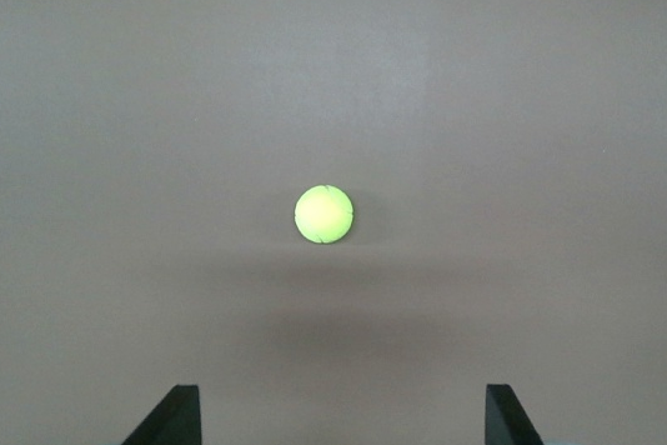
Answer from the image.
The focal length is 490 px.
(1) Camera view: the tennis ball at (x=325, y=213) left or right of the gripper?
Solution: Left, I think.
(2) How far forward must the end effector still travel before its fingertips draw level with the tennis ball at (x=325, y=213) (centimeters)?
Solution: Approx. 37.6 cm.
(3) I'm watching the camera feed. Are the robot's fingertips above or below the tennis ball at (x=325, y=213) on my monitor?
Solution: In the image, the robot's fingertips are below the tennis ball at (x=325, y=213).
